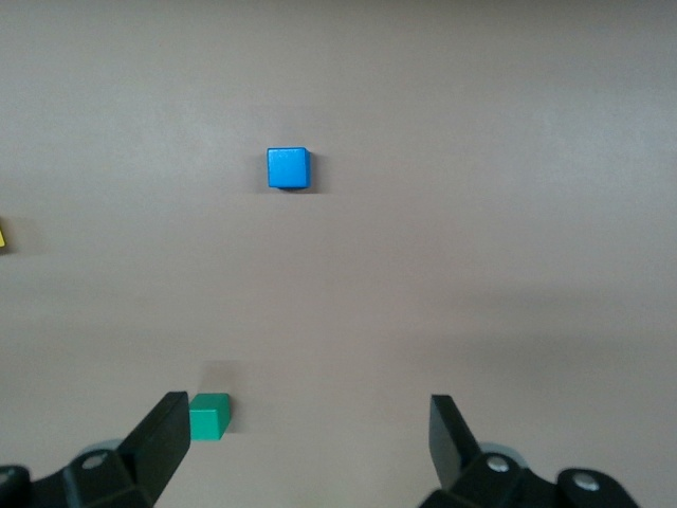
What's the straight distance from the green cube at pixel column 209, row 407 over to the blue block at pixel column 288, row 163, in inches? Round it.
14 inches.
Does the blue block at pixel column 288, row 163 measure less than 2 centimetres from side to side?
No.
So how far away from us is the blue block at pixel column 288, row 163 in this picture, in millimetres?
521 millimetres.
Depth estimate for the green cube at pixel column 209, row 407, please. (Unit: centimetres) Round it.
59 centimetres.
